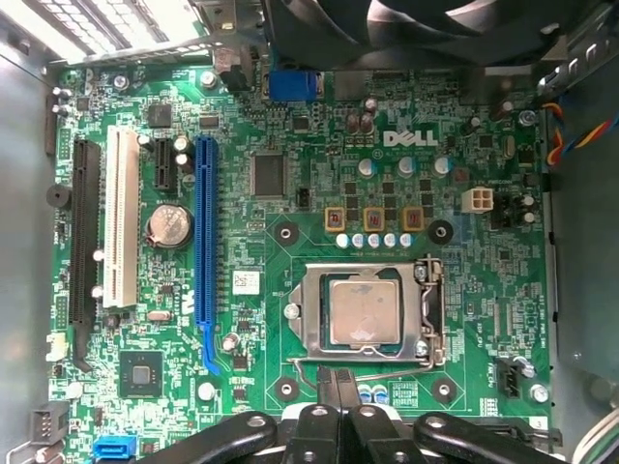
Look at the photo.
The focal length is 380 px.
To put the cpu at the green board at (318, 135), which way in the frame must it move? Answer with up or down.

up

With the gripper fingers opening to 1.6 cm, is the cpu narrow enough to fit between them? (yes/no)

no

